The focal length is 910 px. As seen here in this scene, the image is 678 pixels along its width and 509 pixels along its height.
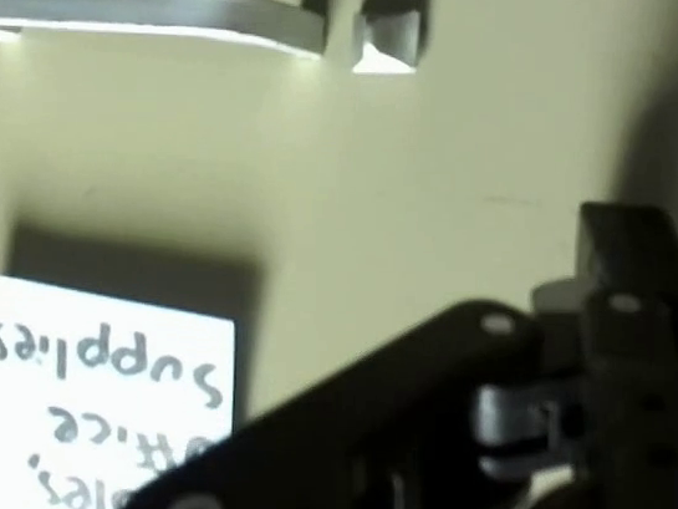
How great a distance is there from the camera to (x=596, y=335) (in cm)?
12.1

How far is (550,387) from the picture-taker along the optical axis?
12.2 centimetres

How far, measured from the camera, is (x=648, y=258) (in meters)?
0.14

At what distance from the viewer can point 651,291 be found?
0.14 meters

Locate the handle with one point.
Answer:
(125, 10)

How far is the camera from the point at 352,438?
0.343 ft

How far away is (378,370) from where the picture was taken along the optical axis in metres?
0.12
